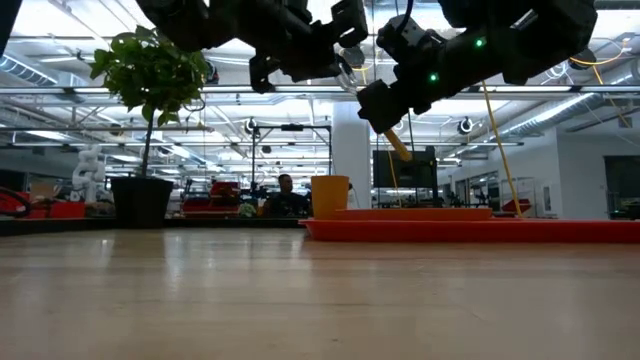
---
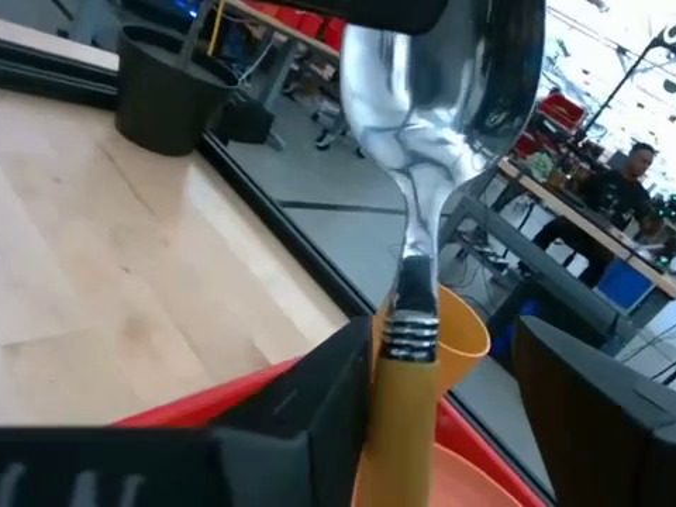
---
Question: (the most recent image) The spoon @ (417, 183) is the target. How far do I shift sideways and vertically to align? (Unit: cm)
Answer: Left by 0.6 cm and up by 3.4 cm.

